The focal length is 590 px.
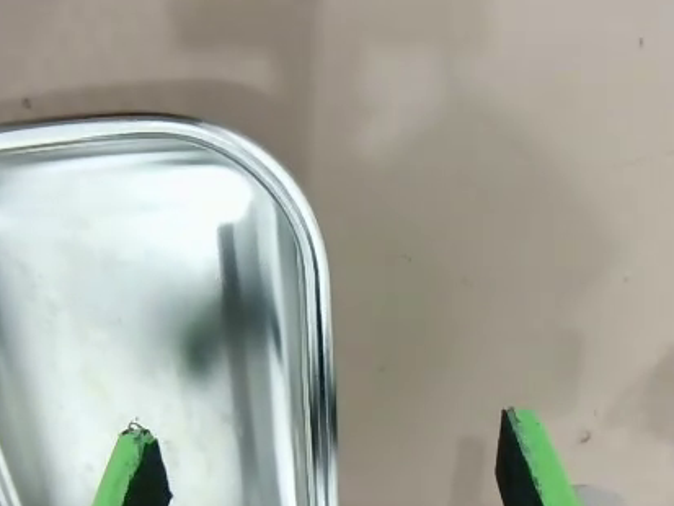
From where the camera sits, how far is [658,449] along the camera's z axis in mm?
162

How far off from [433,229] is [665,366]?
83mm

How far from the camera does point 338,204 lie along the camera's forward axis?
15.1 centimetres

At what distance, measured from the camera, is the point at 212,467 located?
0.560 feet

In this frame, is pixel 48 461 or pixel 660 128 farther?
pixel 48 461

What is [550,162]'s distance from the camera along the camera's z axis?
14.7 centimetres

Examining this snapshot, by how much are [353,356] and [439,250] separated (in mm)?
37

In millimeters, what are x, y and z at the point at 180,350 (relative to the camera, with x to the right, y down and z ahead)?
(-44, 27, 162)

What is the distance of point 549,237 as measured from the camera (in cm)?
15.1

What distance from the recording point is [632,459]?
0.536 feet

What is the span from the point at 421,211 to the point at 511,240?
2.5 centimetres

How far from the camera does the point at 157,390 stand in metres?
0.165

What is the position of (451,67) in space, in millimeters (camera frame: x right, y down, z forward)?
(28, -47, 143)

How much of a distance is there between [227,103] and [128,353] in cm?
7.6

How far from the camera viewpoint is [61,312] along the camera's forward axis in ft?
0.527

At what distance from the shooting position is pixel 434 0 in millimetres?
139

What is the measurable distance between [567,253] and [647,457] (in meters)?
0.075

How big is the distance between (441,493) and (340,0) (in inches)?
5.60

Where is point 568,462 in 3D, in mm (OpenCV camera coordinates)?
(71, 64, 164)
